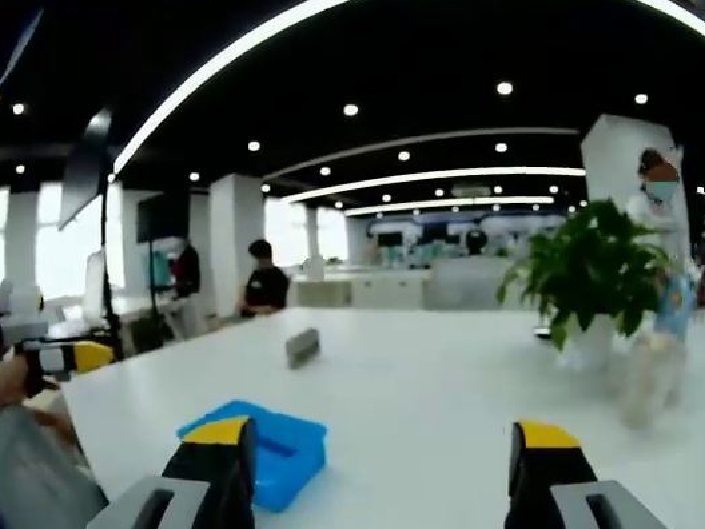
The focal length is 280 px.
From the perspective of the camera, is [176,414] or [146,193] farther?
[146,193]

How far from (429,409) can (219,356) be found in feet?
1.94

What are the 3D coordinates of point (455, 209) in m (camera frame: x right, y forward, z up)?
(1.833, 4.789, 1.020)

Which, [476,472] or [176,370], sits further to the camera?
[176,370]

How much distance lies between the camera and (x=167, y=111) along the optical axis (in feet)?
5.90

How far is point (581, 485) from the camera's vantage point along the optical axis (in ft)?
0.17

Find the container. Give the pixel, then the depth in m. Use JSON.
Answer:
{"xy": [265, 445], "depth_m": 0.320}

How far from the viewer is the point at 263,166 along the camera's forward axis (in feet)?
14.01

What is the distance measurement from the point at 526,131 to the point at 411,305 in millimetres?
2691

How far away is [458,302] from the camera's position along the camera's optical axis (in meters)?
1.62

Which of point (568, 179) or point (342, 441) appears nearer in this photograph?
point (342, 441)

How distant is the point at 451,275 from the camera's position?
1.65 m

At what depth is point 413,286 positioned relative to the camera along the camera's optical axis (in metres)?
2.69

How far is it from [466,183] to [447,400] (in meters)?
4.77

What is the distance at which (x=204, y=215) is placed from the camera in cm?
446.2

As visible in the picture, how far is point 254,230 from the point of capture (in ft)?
13.83

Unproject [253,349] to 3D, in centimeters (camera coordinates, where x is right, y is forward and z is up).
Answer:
(-29.8, 77.5, -24.3)

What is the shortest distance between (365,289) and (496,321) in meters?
2.10
